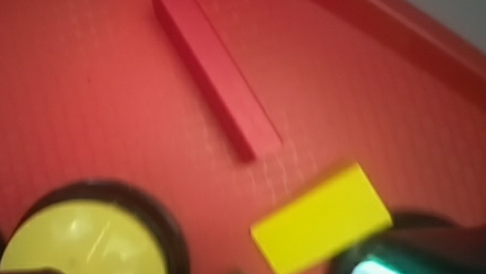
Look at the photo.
Distance of the yellow button at x=97, y=243 from the lens? I need it in cm. No need to be exact.
14
What's the range from the camera to the yellow wedge block? I need it in cm. No need to be exact.
17
What's the minimum gripper opening that fits around the yellow wedge block? I need it in cm. No need to be exact.
3
What length does the yellow wedge block have? I need it in cm. No need to be exact.
6
how far between the yellow wedge block at x=340, y=212 and the yellow button at x=97, y=243
I need it in cm. No need to be exact.
11
